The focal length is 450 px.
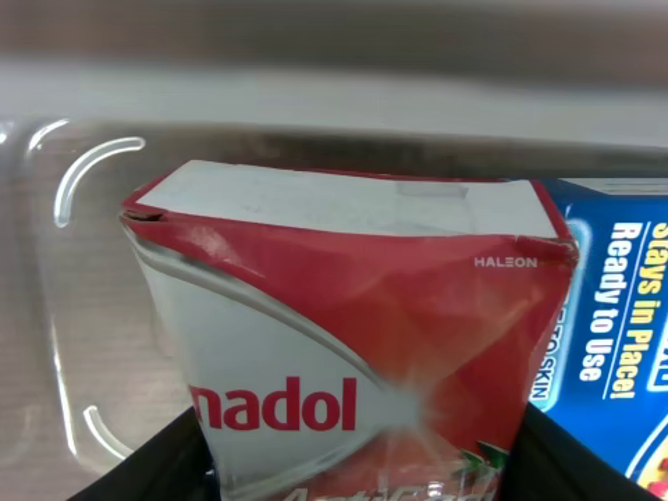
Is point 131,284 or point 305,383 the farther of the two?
point 131,284

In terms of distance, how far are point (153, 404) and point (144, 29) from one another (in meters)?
0.101

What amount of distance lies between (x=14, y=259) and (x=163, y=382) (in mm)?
51

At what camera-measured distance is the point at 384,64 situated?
0.348ft

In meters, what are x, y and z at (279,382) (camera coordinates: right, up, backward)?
(-0.008, -0.019, -0.066)

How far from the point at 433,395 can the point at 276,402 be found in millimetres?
24

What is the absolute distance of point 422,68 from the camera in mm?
107

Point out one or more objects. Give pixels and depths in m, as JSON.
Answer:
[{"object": "blue box", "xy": [660, 350], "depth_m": 0.094}, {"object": "red box", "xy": [347, 306], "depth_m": 0.063}]

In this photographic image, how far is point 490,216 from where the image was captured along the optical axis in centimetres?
7.0

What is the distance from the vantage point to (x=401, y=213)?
70 millimetres

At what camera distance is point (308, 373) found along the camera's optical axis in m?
0.066

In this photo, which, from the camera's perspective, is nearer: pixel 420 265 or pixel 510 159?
pixel 420 265

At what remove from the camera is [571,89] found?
0.358 feet

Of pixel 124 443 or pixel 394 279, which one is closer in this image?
pixel 394 279

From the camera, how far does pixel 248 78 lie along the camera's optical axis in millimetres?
106

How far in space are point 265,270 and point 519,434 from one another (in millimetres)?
50

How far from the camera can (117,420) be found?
13.6 centimetres

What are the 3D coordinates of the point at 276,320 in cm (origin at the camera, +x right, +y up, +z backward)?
(-0.8, -1.0, -6.4)
